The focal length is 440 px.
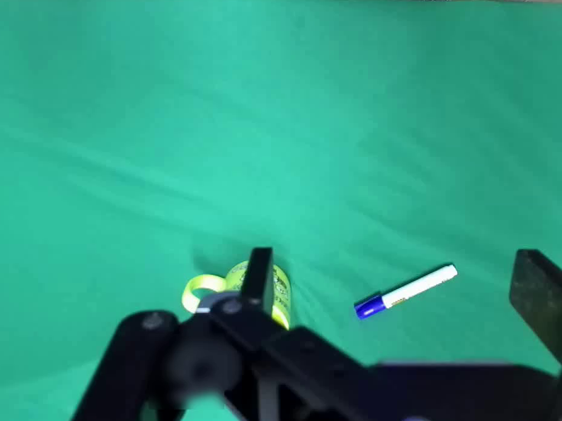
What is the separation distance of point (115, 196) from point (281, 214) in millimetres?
192

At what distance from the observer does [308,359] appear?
0.289ft

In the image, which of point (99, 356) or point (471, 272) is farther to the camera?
point (99, 356)

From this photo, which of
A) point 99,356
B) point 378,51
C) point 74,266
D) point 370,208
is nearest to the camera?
point 378,51

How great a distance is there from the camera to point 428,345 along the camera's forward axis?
569 millimetres

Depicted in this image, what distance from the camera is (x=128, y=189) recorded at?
52.6 centimetres

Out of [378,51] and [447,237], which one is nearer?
[378,51]

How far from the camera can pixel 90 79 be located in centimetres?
49.2

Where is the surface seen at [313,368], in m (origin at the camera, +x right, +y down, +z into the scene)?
(0.006, 0.030, 0.085)

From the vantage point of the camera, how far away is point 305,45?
469 mm

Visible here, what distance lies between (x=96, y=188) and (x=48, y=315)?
185mm

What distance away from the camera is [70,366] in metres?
0.60

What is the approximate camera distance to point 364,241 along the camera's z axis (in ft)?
1.74

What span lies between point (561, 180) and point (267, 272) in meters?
0.49

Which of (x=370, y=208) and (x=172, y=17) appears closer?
(x=172, y=17)

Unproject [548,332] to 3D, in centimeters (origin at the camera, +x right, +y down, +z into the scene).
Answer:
(8.2, 3.7, 13.0)

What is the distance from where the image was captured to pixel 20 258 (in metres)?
0.56

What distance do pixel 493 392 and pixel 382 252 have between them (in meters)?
0.46

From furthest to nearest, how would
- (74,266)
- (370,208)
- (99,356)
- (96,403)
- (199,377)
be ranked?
1. (99,356)
2. (74,266)
3. (370,208)
4. (199,377)
5. (96,403)

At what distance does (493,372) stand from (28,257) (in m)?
0.58

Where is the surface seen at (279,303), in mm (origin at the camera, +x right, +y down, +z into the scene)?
(-1, 102, 487)

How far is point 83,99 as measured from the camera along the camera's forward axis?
0.50 m

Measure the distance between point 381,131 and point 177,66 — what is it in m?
0.23
